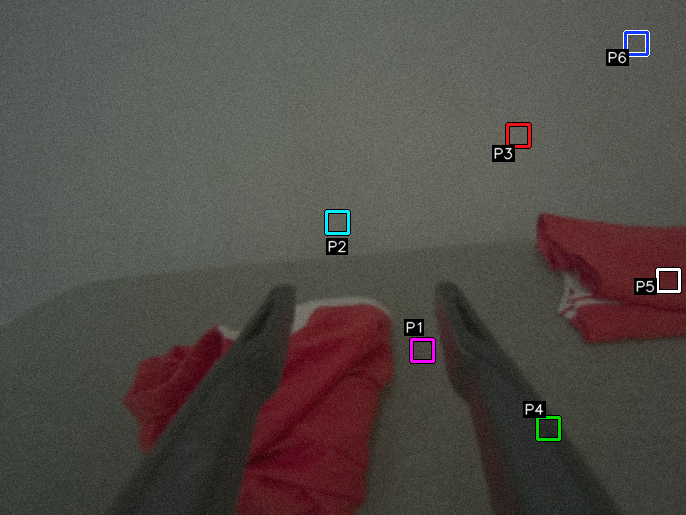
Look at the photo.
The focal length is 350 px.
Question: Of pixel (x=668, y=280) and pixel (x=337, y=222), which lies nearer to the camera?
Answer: pixel (x=668, y=280)

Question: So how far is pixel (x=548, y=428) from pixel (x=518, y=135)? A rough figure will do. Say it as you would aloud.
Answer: five hundred eighty-seven millimetres

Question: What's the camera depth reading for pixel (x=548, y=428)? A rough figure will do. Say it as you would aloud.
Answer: fifty-seven millimetres

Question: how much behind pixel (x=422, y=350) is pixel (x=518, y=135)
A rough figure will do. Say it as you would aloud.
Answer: two hundred sixty-three millimetres

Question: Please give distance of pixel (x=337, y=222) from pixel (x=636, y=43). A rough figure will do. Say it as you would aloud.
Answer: five hundred twenty-eight millimetres

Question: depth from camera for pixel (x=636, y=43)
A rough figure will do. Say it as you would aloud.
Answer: four hundred sixty-one millimetres

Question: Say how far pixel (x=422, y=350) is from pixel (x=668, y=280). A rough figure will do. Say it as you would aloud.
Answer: two hundred sixteen millimetres

